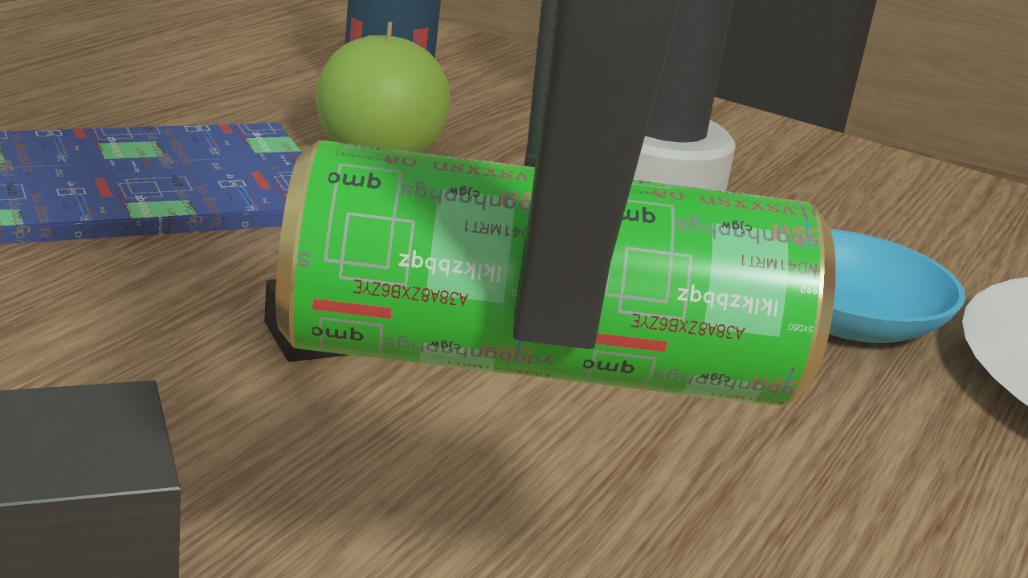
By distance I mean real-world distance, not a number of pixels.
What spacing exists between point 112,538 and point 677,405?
0.27 metres

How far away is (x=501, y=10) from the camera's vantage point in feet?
11.76

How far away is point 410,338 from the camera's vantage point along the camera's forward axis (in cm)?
32.9

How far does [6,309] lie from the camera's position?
1.923ft

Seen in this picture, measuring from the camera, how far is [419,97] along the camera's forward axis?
754 millimetres

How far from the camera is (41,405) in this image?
415mm

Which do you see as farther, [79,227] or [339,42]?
[339,42]

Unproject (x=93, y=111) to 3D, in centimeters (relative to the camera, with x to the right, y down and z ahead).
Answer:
(-25.0, -10.5, 80.7)

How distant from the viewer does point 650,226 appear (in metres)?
0.33

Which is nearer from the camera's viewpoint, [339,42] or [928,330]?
[928,330]

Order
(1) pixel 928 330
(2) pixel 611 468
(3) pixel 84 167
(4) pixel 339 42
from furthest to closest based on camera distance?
1. (4) pixel 339 42
2. (3) pixel 84 167
3. (1) pixel 928 330
4. (2) pixel 611 468

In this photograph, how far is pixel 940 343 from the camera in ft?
2.21

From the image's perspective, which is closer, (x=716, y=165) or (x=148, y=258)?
(x=148, y=258)

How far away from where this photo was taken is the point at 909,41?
323.2cm

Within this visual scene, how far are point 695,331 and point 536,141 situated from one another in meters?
0.07

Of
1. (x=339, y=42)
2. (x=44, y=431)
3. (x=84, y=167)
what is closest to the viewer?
(x=44, y=431)

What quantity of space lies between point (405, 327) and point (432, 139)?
1.512 ft

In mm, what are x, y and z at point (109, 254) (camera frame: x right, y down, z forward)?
(-192, -16, 644)

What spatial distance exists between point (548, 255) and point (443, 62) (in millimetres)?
702

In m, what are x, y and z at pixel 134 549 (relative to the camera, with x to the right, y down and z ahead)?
(-0.110, 0.075, 0.392)

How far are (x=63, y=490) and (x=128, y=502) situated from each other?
0.060ft

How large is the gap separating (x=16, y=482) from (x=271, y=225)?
327mm

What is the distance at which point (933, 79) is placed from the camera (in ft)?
10.64
